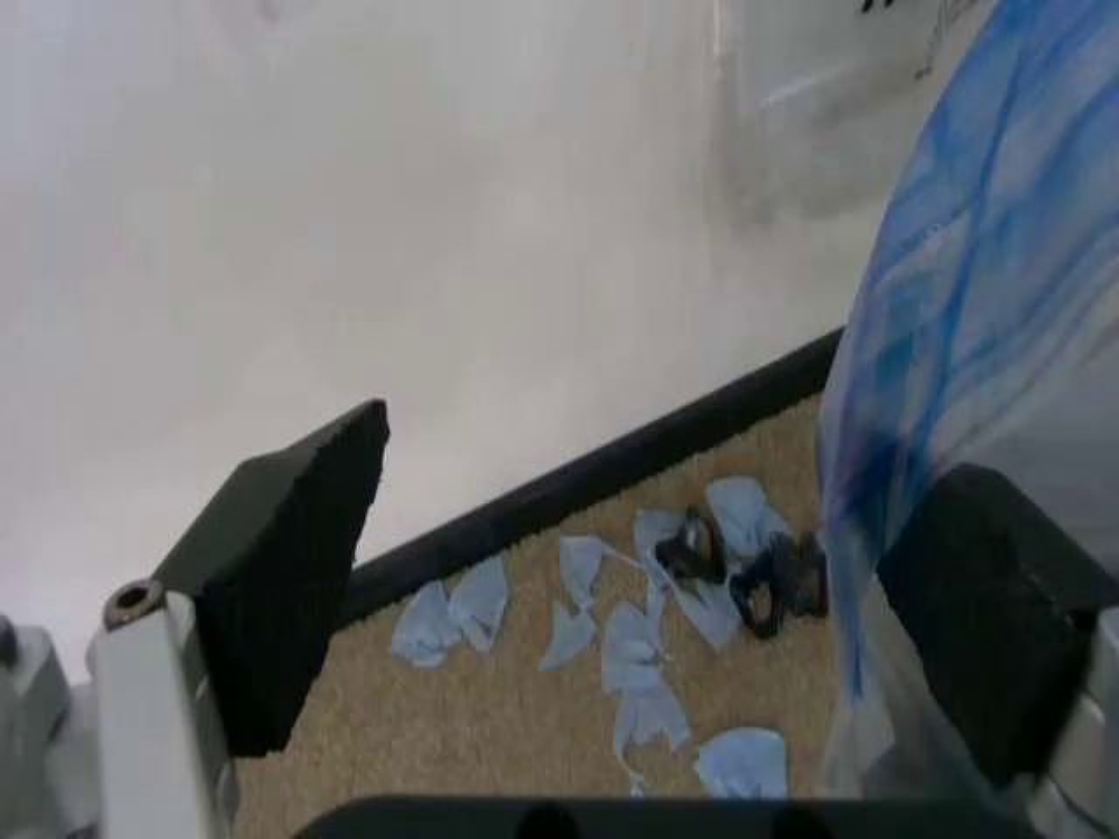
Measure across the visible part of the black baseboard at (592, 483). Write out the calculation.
Physical size ≈ 3.9 cm
Edges: (580, 458), (600, 499)
Size in the image = √((600 − 580)² + (499 − 458)²) = 46 px
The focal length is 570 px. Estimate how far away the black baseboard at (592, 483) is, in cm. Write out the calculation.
Depth = focal length × physical size / size in the image = 570 × 3.9 / 46 = 48.3 cm
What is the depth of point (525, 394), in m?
0.404
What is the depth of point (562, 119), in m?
0.296
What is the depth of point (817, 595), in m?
0.436
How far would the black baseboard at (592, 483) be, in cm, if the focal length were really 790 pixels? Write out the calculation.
Depth = focal length × physical size / size in the image = 790 × 3.9 / 46 = 67.0 cm
